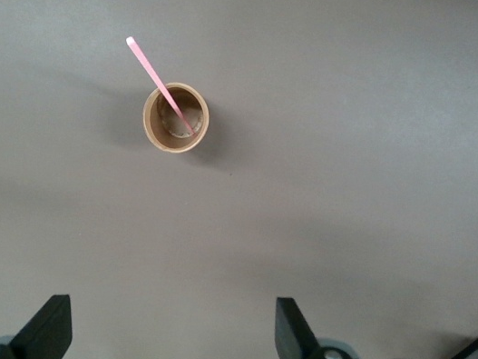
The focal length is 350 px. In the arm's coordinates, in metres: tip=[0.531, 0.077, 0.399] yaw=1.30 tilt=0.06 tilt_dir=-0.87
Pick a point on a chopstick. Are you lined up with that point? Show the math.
Chopstick: at (154, 74)
Spot straight below the gripper: (199, 173)
Gap right in the image ≈ -0.043 m
Gap up in the image ≈ 0.133 m
Image right, in the arm's axes = (cos(yaw), sin(yaw)) = (cos(1.30), sin(1.30)) = (0.267, 0.964)
Image up, in the arm's axes = (-sin(yaw), cos(yaw)) = (-0.964, 0.267)
Move = gap right × image right + gap up × image up = -0.043 × (0.267, 0.964) + 0.133 × (-0.964, 0.267) = (-0.140, -0.006) m
New position = tip + move = (0.531, 0.077) + (-0.140, -0.006) = (0.391, 0.071) m
Distance to move = √((-0.140)² + (-0.006)²) = 0.140 m
Lined up (within 0.02 m)? 0.140 ≥ 0.02, so no
